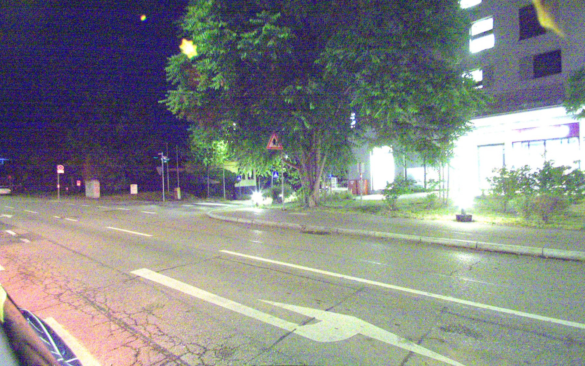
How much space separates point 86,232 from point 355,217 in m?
8.35

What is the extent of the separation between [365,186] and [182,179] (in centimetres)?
2763

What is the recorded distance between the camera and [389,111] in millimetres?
8455

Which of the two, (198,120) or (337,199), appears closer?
(198,120)

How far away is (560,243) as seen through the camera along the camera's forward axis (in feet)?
19.3

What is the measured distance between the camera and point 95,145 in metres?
28.3

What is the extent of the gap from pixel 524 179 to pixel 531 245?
5253 millimetres

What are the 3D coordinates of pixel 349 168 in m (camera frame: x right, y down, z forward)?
(3.05, -0.63, 15.05)

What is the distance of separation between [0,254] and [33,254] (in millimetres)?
770

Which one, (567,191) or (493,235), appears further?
(567,191)

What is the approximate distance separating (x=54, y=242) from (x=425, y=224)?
31.8 ft

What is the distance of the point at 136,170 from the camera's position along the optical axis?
31.2 m

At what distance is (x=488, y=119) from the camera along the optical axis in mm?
16358

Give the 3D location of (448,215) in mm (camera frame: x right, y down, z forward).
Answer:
(5137, 1037, 9696)

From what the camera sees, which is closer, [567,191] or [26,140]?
[567,191]

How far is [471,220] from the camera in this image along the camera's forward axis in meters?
8.54

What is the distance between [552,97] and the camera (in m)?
16.1

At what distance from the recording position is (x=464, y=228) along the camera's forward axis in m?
7.57

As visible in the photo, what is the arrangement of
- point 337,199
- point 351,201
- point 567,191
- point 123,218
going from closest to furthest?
point 567,191, point 123,218, point 351,201, point 337,199

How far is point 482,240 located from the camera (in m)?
6.39

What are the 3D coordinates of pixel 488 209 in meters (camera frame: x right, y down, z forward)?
(7.11, 0.95, 10.77)

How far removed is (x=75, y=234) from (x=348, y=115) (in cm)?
912

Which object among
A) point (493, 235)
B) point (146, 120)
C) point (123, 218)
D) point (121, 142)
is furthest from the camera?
point (121, 142)
